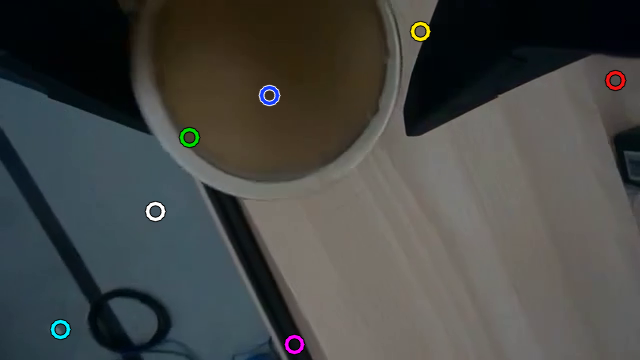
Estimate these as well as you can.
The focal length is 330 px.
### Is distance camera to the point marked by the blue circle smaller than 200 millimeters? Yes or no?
yes

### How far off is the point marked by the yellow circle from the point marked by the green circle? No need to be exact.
140 millimeters

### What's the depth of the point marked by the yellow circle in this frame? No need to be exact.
167 millimeters

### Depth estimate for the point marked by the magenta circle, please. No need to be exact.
359 millimeters

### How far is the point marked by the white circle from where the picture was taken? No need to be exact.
1166 millimeters

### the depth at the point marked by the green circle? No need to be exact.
75 millimeters

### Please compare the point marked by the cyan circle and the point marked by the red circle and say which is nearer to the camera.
the point marked by the red circle

